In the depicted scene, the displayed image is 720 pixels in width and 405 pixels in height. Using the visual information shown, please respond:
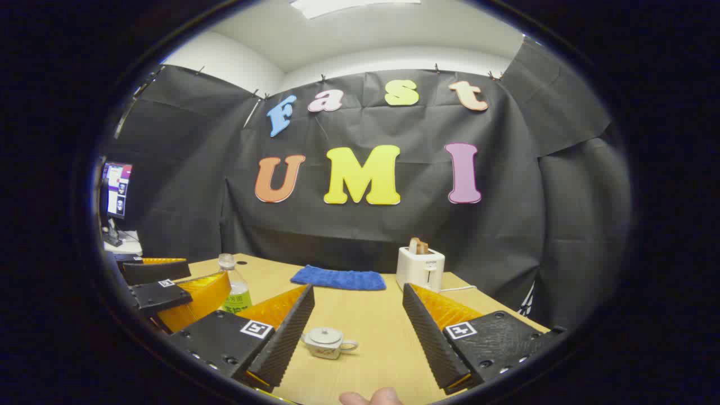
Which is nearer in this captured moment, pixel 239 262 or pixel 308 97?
pixel 239 262

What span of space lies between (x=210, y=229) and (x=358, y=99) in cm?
135.5

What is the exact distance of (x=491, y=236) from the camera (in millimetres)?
627

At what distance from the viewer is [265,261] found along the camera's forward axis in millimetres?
819

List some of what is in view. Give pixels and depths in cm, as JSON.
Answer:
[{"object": "soft blue cloth", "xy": [338, 279], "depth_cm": 64.3}, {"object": "boxy white toaster", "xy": [420, 268], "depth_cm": 50.3}, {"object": "wooden table", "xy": [372, 315], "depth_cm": 40.2}, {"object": "teapot", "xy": [328, 342], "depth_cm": 20.9}]

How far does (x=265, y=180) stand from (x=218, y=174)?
0.432 meters

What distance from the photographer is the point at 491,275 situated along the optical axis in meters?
0.593

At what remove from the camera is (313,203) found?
2.819 feet

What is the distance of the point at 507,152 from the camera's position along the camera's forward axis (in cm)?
62.0

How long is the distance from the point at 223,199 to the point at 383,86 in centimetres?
137.9

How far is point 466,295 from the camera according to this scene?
1.509 ft

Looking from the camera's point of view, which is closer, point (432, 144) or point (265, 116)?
point (432, 144)

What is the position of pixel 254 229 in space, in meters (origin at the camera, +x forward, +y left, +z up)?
(0.900, 0.633, -0.143)

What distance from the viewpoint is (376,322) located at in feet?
1.193

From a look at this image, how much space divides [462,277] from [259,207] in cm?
113.5

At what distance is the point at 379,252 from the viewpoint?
771 mm

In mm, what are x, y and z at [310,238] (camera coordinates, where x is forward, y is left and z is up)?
(825, 252, -167)
